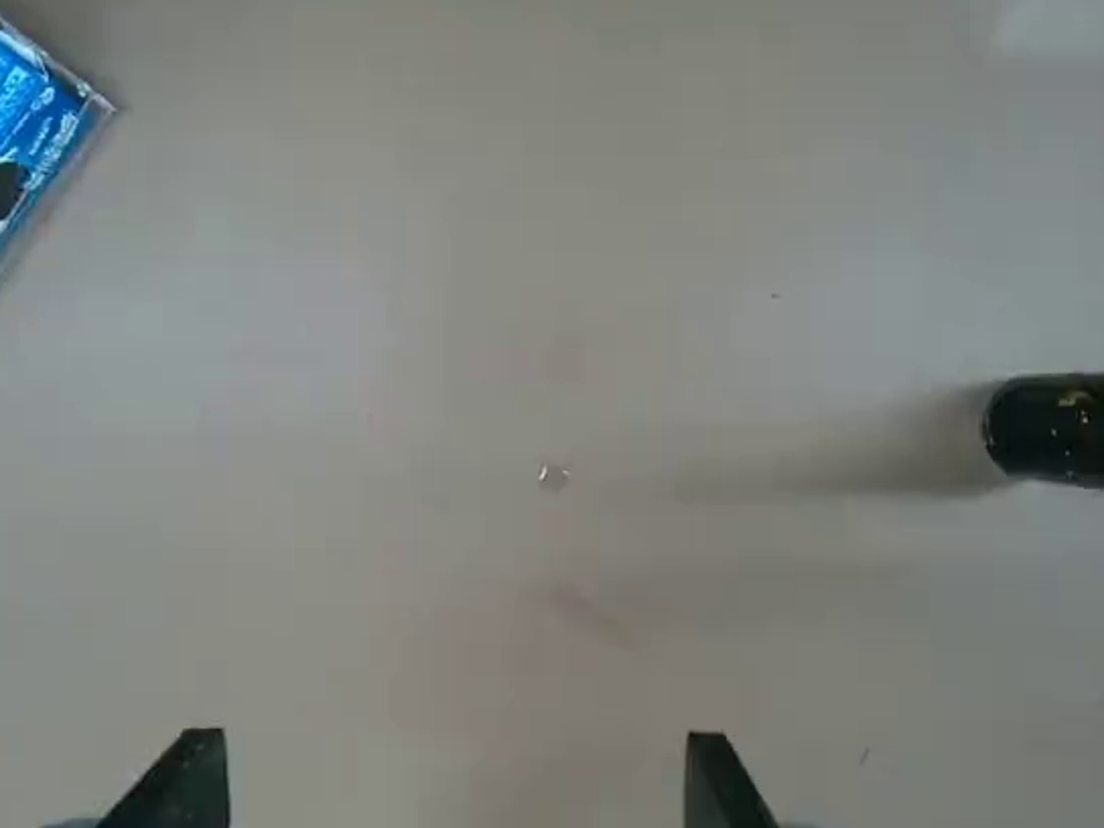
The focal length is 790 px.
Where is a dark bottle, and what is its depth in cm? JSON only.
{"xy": [1052, 427], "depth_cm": 57.1}
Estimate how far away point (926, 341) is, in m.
0.636
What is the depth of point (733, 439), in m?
0.638
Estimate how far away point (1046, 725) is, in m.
0.678
